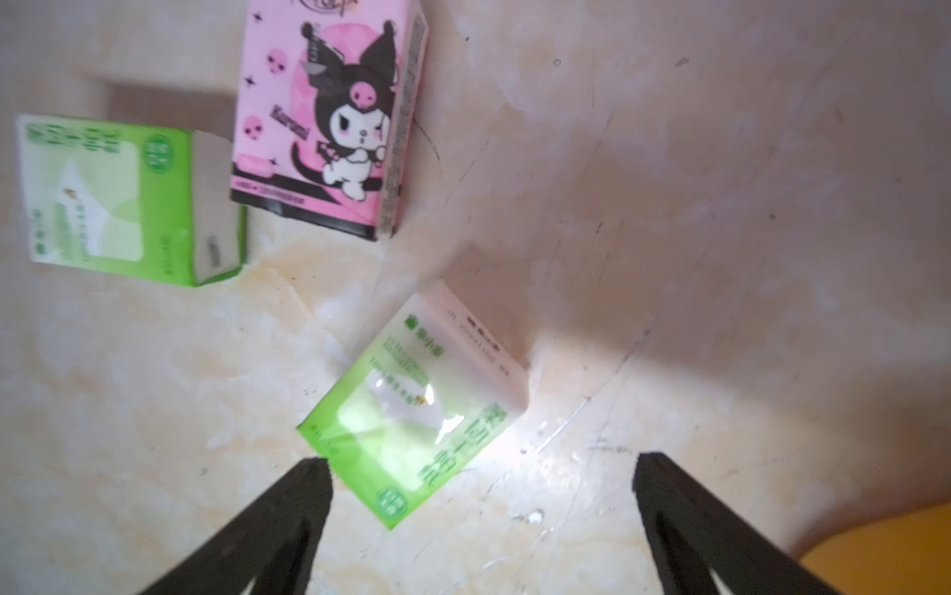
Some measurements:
Cropping away the upper part of the picture bit by bit, which of the pink packet at (332, 58) or the green packet at (431, 393) is the last to remain?
the green packet
In the camera image, with column numbers increasing leftward, does the pink packet at (332, 58) have a larger or smaller column number than the gripper?
larger
Reading the picture upward from its lower edge, which comes last, the green packet at (431, 393) or the pink packet at (332, 58)?
the pink packet
